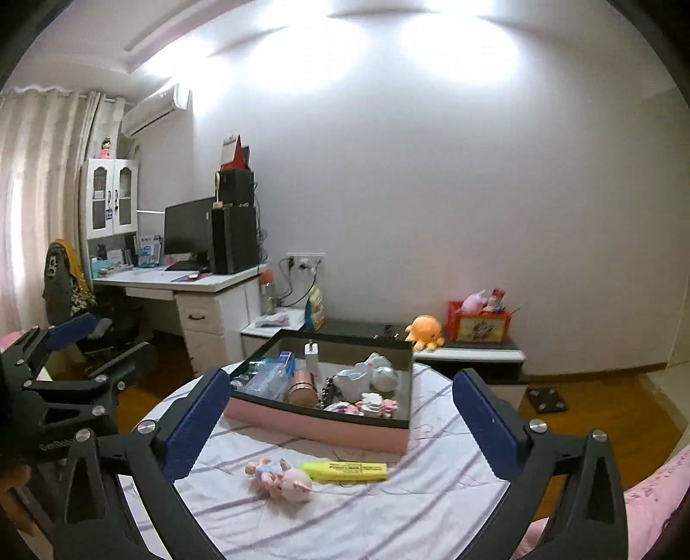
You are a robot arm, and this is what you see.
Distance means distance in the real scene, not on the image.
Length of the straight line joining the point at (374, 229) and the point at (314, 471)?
About 1.29 m.
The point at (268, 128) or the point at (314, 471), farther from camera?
The point at (268, 128).
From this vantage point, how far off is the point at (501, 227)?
About 1.22 m.
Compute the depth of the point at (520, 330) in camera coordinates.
About 1.32 m.
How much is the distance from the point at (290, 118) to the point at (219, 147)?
About 0.55 m.
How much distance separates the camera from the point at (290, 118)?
About 1.33 m.
